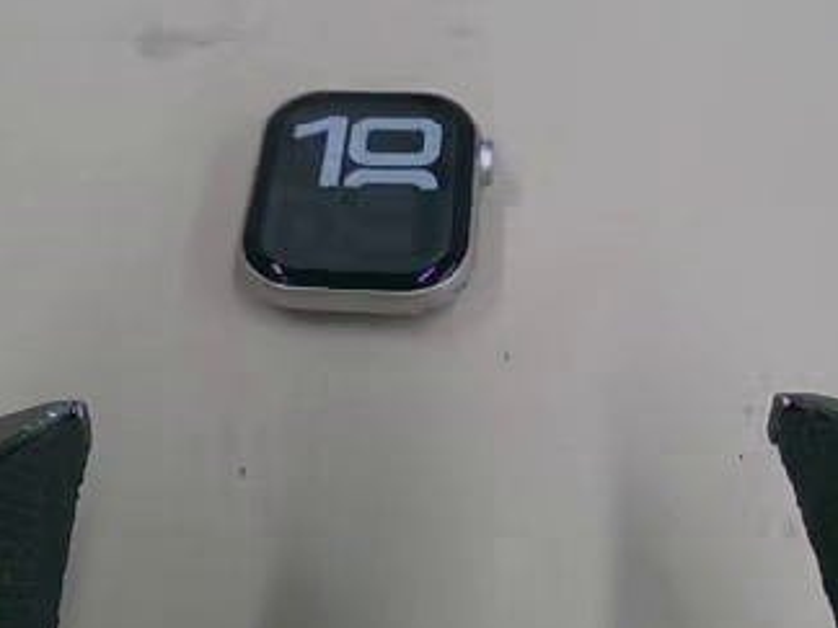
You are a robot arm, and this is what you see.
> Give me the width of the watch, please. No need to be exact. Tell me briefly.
I'd say 0.03 m.
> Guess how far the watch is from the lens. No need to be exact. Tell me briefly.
Somewhere near 0.16 m.
